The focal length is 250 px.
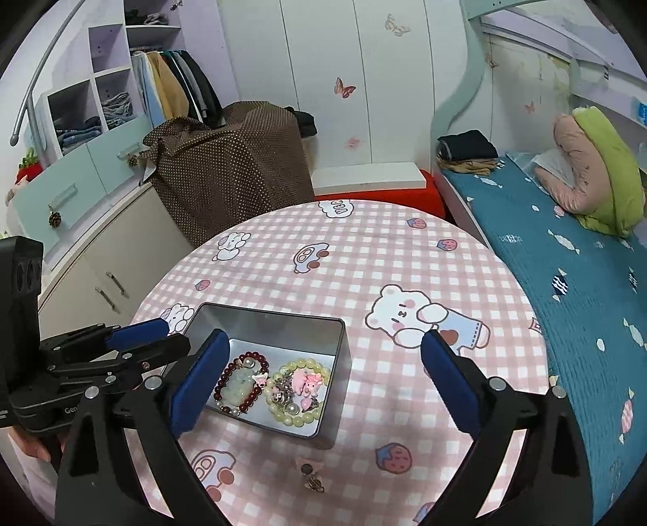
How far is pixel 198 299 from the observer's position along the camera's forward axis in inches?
12.91

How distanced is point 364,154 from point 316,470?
152.1cm

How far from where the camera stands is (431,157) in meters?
1.33

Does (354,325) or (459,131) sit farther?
(459,131)

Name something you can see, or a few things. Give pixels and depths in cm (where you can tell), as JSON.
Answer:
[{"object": "red-and-white bench", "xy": [368, 178], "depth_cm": 128.0}, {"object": "pale yellow bead bracelet", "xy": [299, 421]}, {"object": "pale jade pendant", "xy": [242, 380], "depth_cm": 22.0}, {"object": "cabinet", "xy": [93, 259]}, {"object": "brown dotted cover", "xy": [230, 161], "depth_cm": 72.5}, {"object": "blue bed", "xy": [566, 251]}]

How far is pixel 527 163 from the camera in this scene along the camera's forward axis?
40.72 inches

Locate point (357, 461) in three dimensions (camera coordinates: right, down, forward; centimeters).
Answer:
(2.7, 15.9, 15.3)

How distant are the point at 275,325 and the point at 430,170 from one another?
1524 mm

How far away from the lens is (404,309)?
10.27 inches

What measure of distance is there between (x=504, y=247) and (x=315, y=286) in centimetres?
71.7

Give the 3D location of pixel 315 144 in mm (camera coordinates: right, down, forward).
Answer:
(-47, -719, 1392)

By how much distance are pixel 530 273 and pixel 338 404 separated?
2.447 ft

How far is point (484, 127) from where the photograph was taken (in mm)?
1121

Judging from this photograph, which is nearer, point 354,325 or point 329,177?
point 354,325

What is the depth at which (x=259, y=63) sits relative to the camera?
1.06 m

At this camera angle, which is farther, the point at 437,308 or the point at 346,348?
the point at 437,308

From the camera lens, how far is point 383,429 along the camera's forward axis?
17.1 centimetres

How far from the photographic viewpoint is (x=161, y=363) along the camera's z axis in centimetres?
12.5
